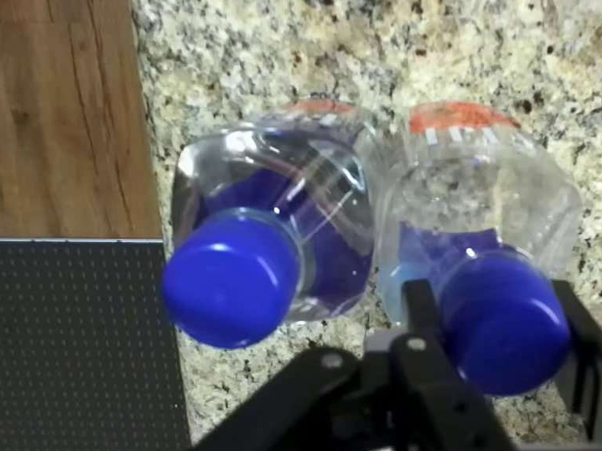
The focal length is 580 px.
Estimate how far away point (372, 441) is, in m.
0.122
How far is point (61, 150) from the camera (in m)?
1.189
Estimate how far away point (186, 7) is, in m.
0.281
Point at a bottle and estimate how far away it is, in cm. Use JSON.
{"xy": [479, 210], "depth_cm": 16.4}
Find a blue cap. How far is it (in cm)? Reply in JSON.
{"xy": [230, 275], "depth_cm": 13.2}
